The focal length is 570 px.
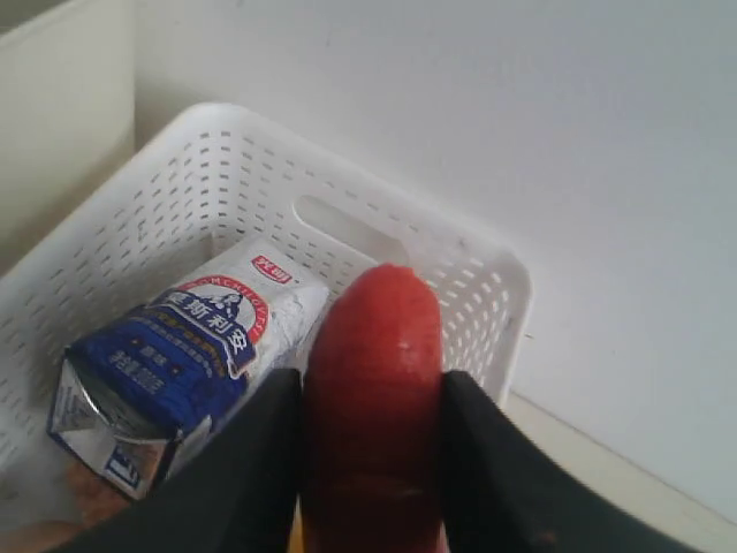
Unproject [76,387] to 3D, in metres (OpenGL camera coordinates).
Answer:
(-0.085, -0.039, -0.168)

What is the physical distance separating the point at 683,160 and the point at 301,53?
130mm

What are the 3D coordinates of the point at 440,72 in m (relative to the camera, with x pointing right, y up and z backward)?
(0.024, 0.059, -0.185)

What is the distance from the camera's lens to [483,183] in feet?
0.676

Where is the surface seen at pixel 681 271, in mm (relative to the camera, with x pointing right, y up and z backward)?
(107, -6, -194)

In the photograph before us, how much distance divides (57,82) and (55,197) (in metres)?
0.048

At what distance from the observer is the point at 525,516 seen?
0.064m

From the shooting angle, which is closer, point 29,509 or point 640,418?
point 29,509

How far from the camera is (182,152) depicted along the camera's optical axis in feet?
0.705

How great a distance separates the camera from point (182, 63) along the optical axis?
0.763ft

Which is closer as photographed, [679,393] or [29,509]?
[29,509]

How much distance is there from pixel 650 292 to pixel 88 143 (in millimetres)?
204

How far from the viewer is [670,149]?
0.169m

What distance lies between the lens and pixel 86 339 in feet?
0.559

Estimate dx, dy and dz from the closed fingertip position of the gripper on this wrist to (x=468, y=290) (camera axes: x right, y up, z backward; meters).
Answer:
(0.040, 0.019, -0.110)

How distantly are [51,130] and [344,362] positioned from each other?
0.131 m

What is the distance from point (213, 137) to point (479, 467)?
0.181 metres

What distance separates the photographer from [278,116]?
228 millimetres

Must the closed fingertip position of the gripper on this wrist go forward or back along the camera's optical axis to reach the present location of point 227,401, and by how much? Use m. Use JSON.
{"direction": "forward", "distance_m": 0.063}

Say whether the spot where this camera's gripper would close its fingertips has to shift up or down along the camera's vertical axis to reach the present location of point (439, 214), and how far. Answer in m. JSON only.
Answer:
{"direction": "up", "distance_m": 0.049}

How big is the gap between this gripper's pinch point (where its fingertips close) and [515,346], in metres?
0.086

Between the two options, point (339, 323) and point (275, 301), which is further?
point (275, 301)

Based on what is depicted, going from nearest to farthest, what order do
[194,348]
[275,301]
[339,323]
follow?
[339,323] → [194,348] → [275,301]

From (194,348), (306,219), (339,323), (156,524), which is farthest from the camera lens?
(306,219)

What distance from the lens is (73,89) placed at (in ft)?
0.562

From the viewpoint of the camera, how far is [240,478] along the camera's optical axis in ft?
0.236

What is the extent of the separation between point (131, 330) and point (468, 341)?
0.128m
